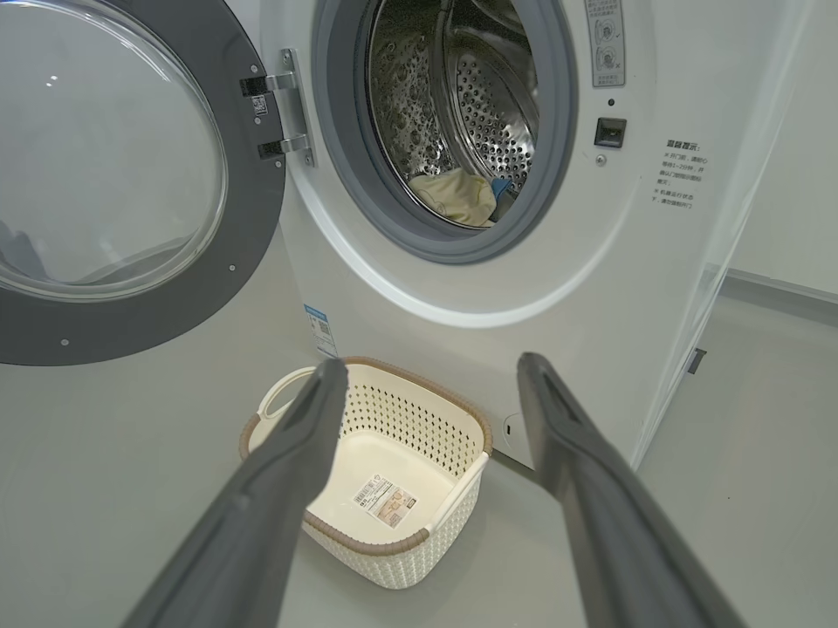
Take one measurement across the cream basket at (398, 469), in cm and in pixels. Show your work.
Actual span ≈ 25.0 cm
Opposite edges: (367, 578), (425, 379)
Span in the image = sqrt((425 - 367)^2 + (578 - 379)^2) = 207 px
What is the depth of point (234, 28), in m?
0.468
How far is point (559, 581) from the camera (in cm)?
50.7
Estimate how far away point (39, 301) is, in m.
0.435
